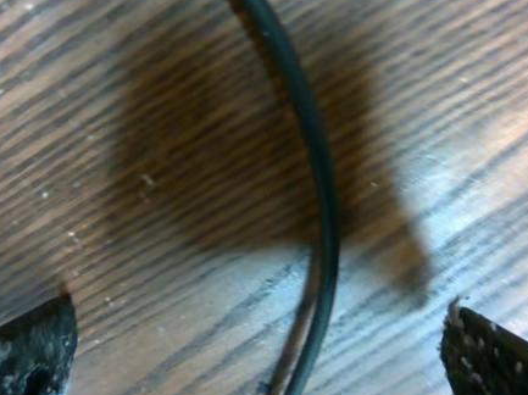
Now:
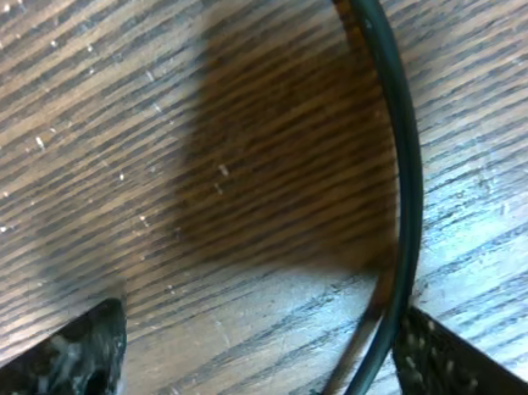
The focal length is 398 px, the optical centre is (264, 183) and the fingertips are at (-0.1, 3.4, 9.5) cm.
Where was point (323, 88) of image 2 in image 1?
[235, 93]
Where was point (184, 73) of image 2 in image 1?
[97, 88]
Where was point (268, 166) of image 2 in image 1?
[192, 172]
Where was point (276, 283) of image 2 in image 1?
[212, 284]
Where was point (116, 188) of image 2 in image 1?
[40, 206]
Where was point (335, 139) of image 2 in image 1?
[253, 141]
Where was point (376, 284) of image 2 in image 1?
[308, 275]
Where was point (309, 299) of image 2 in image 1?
[247, 296]
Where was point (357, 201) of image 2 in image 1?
[282, 198]
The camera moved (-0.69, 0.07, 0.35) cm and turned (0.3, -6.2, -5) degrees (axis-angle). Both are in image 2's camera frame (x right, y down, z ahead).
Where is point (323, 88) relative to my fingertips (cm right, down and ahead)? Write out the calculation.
Match in image 1: (235, 93)
Lens distortion: small
With the camera's turn undone = (235, 93) rotated by (-0.3, 6.2, 5) degrees = (286, 95)
Shift in x = 286 - 323 = -37 px
Pixels from centre = 286 - 264 = 22 px
Depth = (focal length * move right - pixels from centre * move ahead) / shift = (398 * (-0.69) - 22 * 0.35) / (-37) = (-274.62 - 7.7) / (-37) = -282.32 / (-37) = 7.6 cm
Right of the camera = (x - centre x) * depth / focal length = (323 - 264) * 7.6 / 398 = 1.1 cm
Down from the camera = (y - centre y) * depth / focal length = (88 - 183) * 7.6 / 398 = -1.8 cm
Offset = (right, down, depth) - fingertips = (1.1, -1.8, 7.6) - (-0.1, 3.4, 9.5) = (1.2, -5.2, -1.9) cm
Would closing now pinch that exact spot? no
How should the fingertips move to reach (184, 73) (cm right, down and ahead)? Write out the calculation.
Match in image 1: (97, 88)
Lens distortion: small
With the camera's turn undone = (97, 88) rotated by (-0.3, 6.2, 5) degrees = (154, 82)
Shift in x = 154 - 184 = -30 px
Pixels from centre = 154 - 264 = -110 px
Depth = (focal length * move right - pixels from centre * move ahead) / shift = (398 * (-0.69) - (-110) * 0.35) / (-30) = (-274.62 - (-38.5)) / (-30) = -236.12 / (-30) = 7.9 cm
Right of the camera = (x - centre x) * depth / focal length = (184 - 264) * 7.9 / 398 = -1.6 cm
Down from the camera = (y - centre y) * depth / focal length = (73 - 183) * 7.9 / 398 = -2.2 cm
Offset = (right, down, depth) - fingertips = (-1.6, -2.2, 7.9) - (-0.1, 3.4, 9.5) = (-1.5, -5.6, -1.6) cm
Would closing now pinch that exact spot? no
